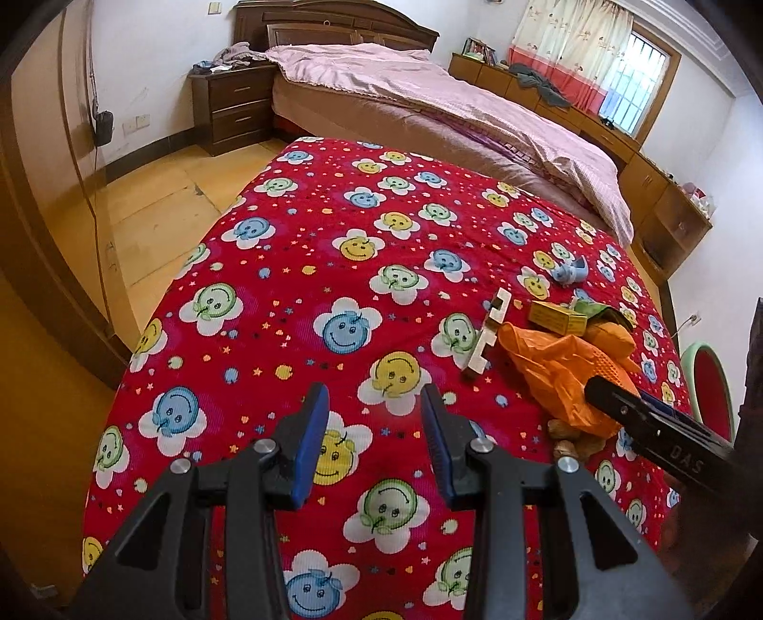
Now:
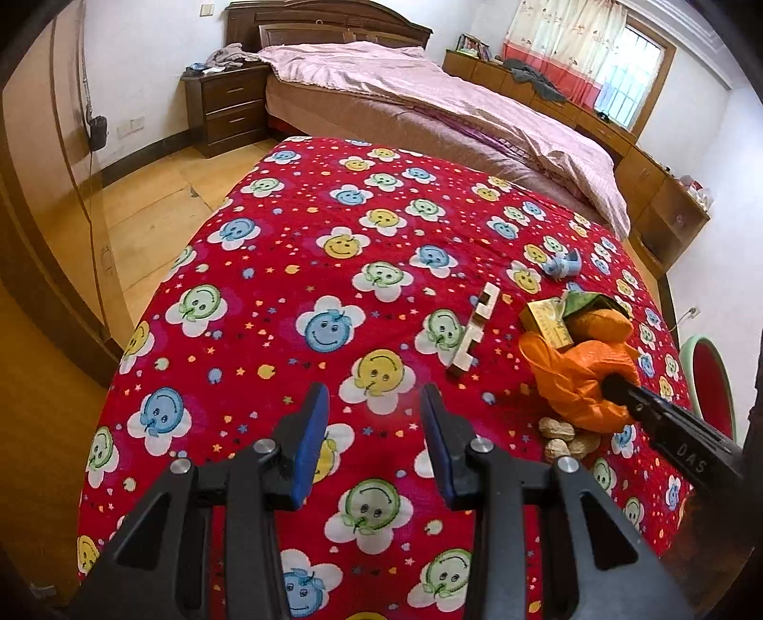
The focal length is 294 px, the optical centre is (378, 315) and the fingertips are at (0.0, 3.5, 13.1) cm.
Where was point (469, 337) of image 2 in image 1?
[483, 341]
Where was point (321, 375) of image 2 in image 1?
[339, 376]
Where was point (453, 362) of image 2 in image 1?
[468, 365]
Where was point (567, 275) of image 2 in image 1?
[575, 282]
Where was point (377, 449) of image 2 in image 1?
[395, 450]
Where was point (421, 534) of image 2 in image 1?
[437, 533]
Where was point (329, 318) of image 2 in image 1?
[346, 319]
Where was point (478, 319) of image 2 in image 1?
[491, 324]
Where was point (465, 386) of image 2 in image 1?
[479, 388]
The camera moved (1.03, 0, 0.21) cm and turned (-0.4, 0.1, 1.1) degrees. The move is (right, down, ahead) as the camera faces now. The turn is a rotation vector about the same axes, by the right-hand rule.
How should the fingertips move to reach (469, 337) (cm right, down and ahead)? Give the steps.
Same point in image 1: (483, 341)
Lens distortion: too large to triangulate
Estimated depth ~ 17.7 cm
Right of the camera ~ 5.7 cm
Down from the camera ~ 1.4 cm
From the fingertips = (right, down, depth) - fingertips = (5.7, 1.4, 17.7) - (0.0, 3.5, 13.1) = (5.7, -2.1, 4.6) cm
Is that point where the fingertips would close? no
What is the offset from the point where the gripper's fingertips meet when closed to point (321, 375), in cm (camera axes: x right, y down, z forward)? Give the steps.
Same point in image 1: (339, 376)
Lens distortion: small
Without the rotation = (339, 376) rotated by (0.4, -0.1, -1.1) degrees = (340, 375)
Shift in x = 340 - 321 = 19 px
Pixels from centre = 340 - 378 = -38 px
Depth = (focal length * move right - pixels from centre * move ahead) / shift = (294 * 1.03 - (-38) * 0.21) / 19 = (302.82 - (-7.98)) / 19 = 310.8 / 19 = 16.4 cm
Right of the camera = (x - centre x) * depth / focal length = (321 - 378) * 16.4 / 294 = -3.2 cm
Down from the camera = (y - centre y) * depth / focal length = (375 - 315) * 16.4 / 294 = 3.3 cm
From the fingertips = (right, down, depth) - fingertips = (-3.2, 3.3, 16.4) - (0.0, 3.5, 13.1) = (-3.2, -0.2, 3.3) cm
Is that point where the fingertips would close? no
